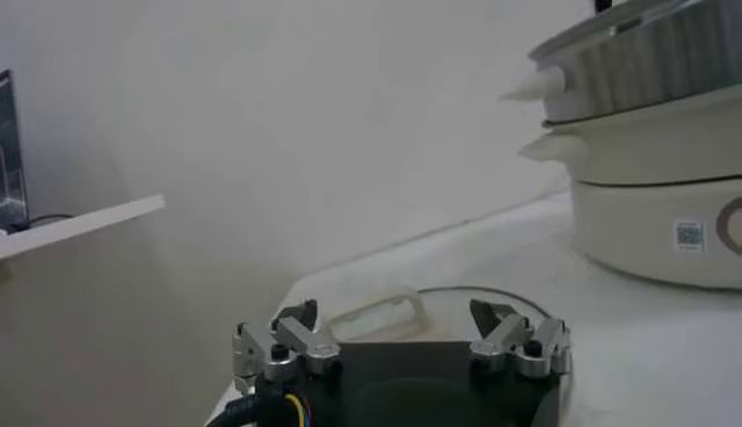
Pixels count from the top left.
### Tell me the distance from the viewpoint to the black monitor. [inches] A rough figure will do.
23

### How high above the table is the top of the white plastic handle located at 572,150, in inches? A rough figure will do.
5

